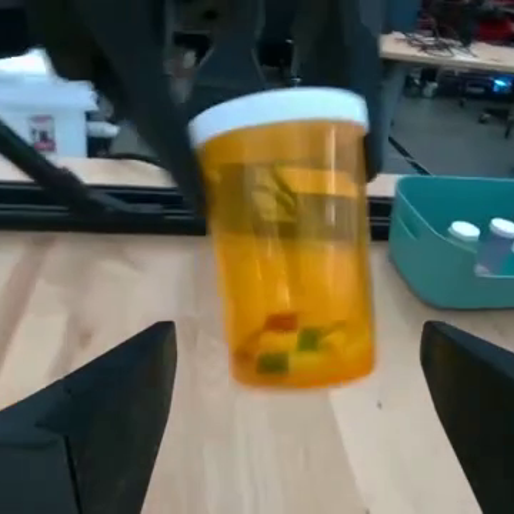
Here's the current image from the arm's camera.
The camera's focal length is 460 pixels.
### Looking at this frame, should the TCP go left to align with the blue bin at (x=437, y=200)? Reply YES or NO.
NO

### Along the tool's pointing axis, how far past the tip is the blue bin? Tell me briefly.
Roughly 39.9 cm.

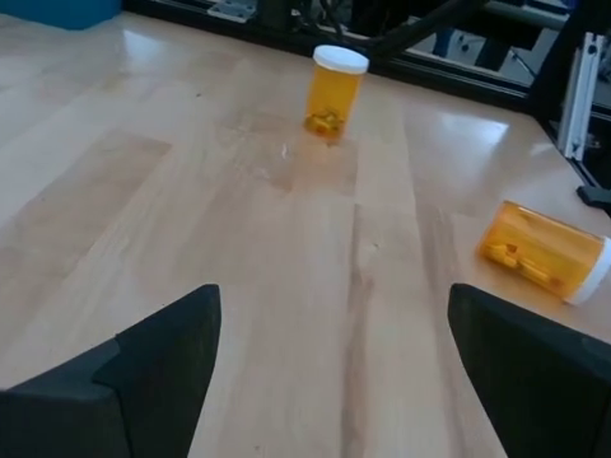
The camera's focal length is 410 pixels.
### Along the tool's pointing axis, how far past the tip is the white cap at (x=335, y=57)? Tell me briefly.
Roughly 26.3 cm.

